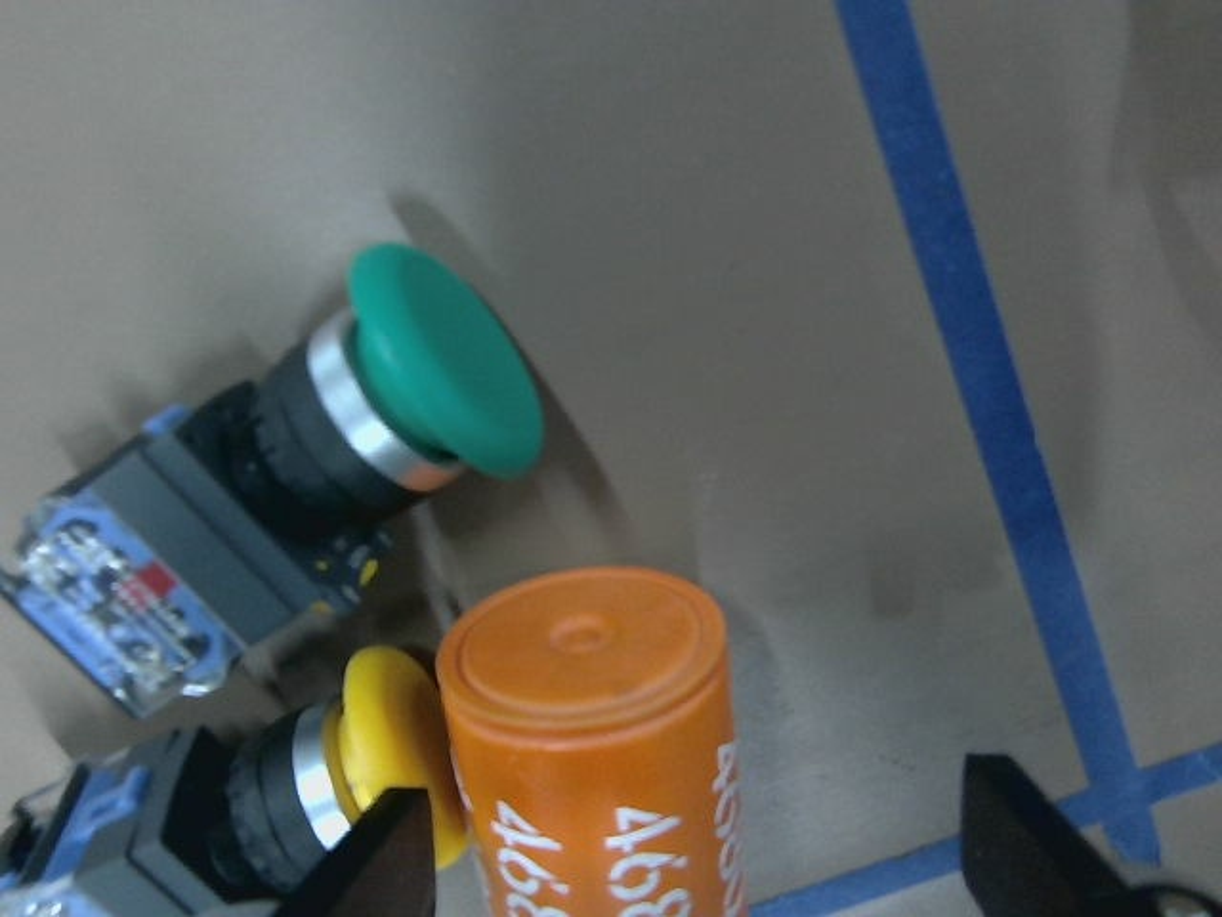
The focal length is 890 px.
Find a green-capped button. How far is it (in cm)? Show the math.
Pixel: (443, 373)
Opposite edges: (357, 258), (517, 472)
Span in the image = sqrt((517 - 357)**2 + (472 - 258)**2) = 267 px
True span ~ 3.7 cm
Depth = focal length * true span / span in the image = 890 * 3.7 / 267 = 12.3 cm
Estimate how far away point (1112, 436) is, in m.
0.16
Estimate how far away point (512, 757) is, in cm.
12.4
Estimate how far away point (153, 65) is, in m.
0.13
